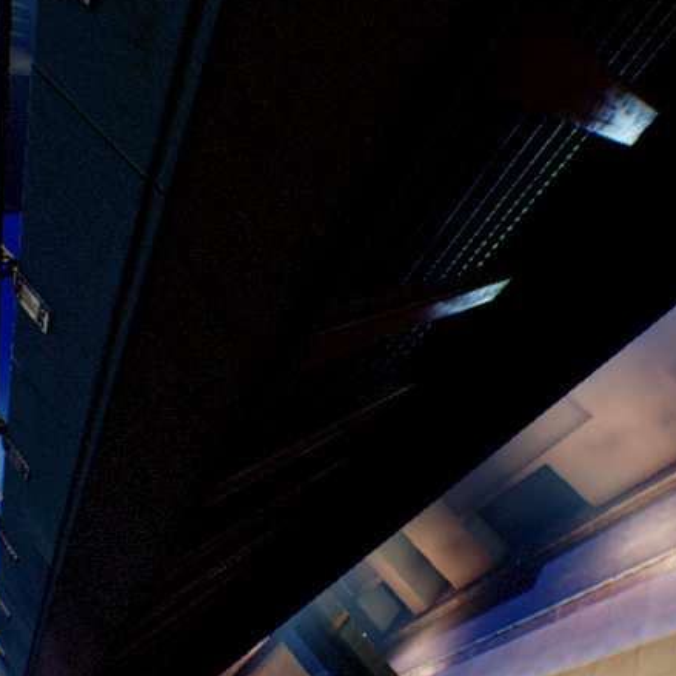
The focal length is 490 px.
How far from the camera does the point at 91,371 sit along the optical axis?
3887 millimetres

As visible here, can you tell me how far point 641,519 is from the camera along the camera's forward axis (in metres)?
22.1

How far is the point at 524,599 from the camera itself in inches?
947

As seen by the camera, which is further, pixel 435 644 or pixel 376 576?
pixel 376 576

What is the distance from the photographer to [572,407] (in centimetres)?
2678

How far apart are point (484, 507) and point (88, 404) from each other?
1306 inches

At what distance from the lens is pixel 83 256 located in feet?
11.4

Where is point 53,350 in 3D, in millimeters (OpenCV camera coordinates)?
(-2531, 116, 4177)

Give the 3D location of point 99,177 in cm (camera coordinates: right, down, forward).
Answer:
(-153, -101, 313)

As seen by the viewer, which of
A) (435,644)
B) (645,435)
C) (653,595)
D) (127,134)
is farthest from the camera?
(435,644)

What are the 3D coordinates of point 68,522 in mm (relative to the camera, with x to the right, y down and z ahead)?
(-3083, 2110, 5217)

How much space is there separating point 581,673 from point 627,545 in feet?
25.0

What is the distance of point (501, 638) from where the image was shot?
21.9 m

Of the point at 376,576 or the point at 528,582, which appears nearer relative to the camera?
the point at 528,582

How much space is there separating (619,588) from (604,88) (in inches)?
803

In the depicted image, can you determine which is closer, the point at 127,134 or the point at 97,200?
the point at 127,134

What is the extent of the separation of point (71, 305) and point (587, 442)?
27860 mm

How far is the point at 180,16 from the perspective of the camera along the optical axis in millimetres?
2440

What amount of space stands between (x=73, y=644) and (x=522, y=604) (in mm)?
23129

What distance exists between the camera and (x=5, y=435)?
215 inches

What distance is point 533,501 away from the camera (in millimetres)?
31025

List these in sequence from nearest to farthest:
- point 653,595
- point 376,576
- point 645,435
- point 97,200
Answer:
point 97,200
point 653,595
point 645,435
point 376,576

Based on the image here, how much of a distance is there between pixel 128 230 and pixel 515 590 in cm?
2895
